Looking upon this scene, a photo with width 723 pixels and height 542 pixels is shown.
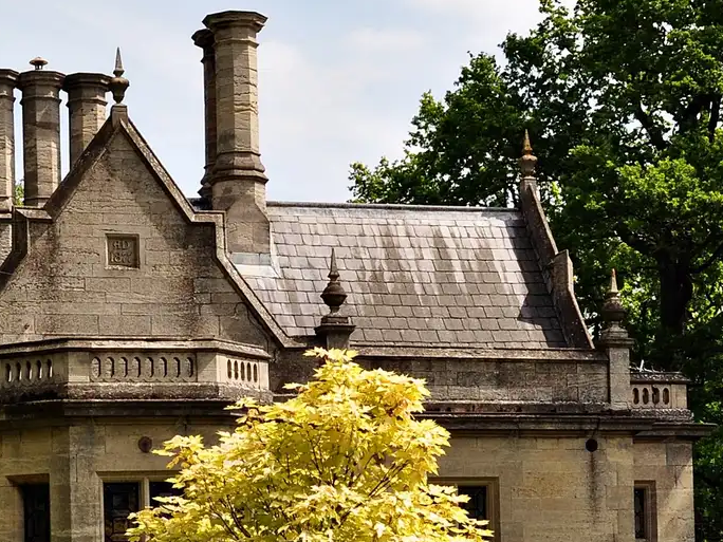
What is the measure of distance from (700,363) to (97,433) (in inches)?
630

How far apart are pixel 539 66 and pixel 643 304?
226 inches

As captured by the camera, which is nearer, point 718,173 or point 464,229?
point 464,229

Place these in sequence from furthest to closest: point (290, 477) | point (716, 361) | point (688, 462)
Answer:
point (716, 361) > point (688, 462) > point (290, 477)

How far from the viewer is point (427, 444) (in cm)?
1575

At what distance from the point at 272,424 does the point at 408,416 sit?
4.36 ft

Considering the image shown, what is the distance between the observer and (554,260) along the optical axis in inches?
1079

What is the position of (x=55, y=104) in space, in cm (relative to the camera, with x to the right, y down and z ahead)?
(-466, -253, 2684)

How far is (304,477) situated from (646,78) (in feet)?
69.5

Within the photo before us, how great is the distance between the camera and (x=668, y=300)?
35.5 meters

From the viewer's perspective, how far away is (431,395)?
2420cm

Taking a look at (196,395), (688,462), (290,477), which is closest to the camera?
(290,477)

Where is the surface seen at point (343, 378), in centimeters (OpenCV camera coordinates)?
(-17, 98, 1593)

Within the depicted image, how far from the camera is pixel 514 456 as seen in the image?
81.5 ft

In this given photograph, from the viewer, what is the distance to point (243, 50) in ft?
86.4

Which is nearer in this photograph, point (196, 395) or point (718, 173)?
point (196, 395)

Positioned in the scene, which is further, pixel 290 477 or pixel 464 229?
pixel 464 229

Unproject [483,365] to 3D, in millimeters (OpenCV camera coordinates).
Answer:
(1708, 1324, 24719)

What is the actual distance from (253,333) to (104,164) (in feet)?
9.91

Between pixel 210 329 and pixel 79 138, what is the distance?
4.63 m

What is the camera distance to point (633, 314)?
35131mm

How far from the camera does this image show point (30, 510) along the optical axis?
71.8ft

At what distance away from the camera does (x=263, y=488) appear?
50.7 feet
